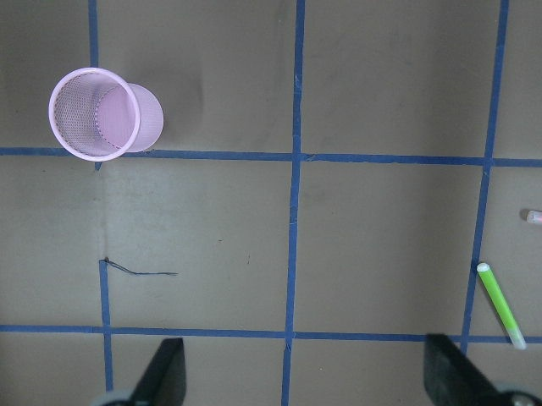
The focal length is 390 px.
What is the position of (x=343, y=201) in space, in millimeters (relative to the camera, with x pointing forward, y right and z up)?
(500, 90, 2)

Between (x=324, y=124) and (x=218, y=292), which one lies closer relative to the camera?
(x=324, y=124)

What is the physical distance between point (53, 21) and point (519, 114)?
22.48 inches

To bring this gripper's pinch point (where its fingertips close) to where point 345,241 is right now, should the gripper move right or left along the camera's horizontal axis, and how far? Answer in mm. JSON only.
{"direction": "right", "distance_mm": 82}

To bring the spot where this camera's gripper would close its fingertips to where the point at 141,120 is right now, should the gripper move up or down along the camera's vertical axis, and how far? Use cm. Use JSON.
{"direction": "up", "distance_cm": 14.0}

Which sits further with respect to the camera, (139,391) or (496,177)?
(496,177)

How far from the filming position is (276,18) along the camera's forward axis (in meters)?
0.462

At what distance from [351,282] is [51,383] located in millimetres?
438

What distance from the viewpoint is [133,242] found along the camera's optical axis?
51.0 cm

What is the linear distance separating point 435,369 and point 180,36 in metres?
0.449

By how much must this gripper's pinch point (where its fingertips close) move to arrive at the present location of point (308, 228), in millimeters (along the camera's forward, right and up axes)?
(346, 34, 25)

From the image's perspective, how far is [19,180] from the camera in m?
0.496

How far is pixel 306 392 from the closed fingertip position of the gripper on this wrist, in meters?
0.440

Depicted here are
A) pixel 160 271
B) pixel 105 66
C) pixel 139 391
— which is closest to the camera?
pixel 139 391

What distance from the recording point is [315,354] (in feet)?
1.760

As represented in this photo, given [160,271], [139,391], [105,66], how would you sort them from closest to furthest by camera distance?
[139,391]
[105,66]
[160,271]

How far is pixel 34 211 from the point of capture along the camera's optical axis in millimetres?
503

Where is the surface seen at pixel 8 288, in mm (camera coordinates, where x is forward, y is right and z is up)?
(521, -351, -114)

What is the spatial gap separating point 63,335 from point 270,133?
1.277 feet

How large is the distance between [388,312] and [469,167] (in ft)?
0.705

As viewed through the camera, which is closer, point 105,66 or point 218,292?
point 105,66

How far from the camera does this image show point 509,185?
1.626 feet

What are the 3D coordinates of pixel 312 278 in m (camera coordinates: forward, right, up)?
(0.518, 0.053, -0.100)

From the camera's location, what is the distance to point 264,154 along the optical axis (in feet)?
1.607

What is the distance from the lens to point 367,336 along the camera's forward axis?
53.2 centimetres

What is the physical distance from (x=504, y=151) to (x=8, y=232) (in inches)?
25.09

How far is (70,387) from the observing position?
1.792ft
